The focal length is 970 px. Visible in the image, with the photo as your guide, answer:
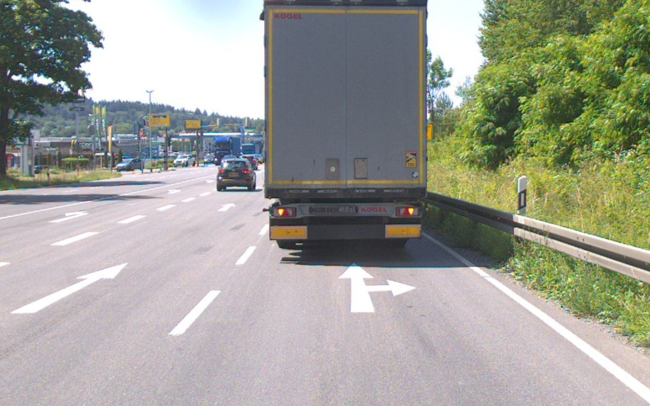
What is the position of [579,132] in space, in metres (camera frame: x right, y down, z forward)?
(7.24, -1.92, 27.16)

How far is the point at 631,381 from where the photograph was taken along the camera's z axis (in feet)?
22.3

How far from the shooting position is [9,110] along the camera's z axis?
211 ft

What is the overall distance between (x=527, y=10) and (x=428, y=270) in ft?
110

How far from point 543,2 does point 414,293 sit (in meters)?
34.1

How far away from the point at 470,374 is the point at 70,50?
5712 centimetres

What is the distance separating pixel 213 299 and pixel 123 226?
1240 centimetres

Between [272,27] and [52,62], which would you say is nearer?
[272,27]

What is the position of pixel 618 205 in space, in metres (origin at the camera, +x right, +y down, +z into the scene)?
(5.83, 0.05, 19.00)

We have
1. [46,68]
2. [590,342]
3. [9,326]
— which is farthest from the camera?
[46,68]

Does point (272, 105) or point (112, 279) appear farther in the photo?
point (272, 105)

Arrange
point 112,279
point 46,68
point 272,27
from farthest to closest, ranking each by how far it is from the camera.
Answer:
1. point 46,68
2. point 272,27
3. point 112,279

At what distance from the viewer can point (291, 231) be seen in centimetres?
1520

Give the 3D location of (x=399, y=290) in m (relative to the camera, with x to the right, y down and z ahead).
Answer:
(0.91, 1.01, 11.83)

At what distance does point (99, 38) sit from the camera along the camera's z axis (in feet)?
213

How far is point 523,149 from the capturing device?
32.0m

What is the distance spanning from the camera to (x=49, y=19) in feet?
193

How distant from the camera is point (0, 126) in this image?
63.9 metres

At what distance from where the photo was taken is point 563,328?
29.4ft

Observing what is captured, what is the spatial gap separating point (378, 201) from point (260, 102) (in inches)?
147

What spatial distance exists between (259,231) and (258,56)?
7196 mm

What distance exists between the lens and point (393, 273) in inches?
531
